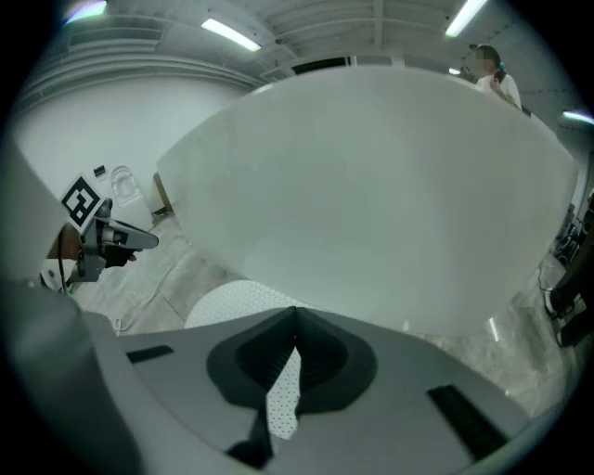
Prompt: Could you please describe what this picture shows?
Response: A fisheye view from a grey gripper shows a large, smooth, pale panel filling the middle of an indoor room, with another gripper-like device and a black-and-white square marker on the left and a person at the upper right.

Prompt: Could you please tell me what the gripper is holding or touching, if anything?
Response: It doesn't clearly appear to be holding anything, though a white dotted surface shows through the gap in its jaws.

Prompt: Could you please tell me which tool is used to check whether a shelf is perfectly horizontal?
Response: A spirit level.

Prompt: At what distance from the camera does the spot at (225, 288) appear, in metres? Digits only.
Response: 0.574

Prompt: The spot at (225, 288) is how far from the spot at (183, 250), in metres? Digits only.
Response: 0.623

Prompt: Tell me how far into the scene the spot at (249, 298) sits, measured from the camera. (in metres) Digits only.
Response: 0.535

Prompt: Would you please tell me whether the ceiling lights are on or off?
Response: They are on.

